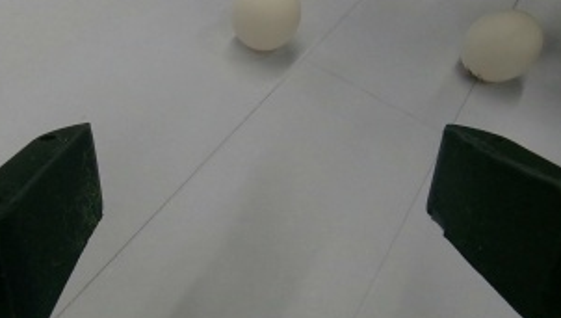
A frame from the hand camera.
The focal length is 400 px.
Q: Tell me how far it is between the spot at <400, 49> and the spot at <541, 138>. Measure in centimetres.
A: about 9.6 cm
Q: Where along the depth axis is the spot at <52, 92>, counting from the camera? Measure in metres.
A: about 0.198 m
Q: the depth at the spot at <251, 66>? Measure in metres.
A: about 0.237 m
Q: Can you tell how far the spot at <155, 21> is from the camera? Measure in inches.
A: about 9.7 in
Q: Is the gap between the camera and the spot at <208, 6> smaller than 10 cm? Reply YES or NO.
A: NO
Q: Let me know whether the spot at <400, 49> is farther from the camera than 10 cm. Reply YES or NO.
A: YES
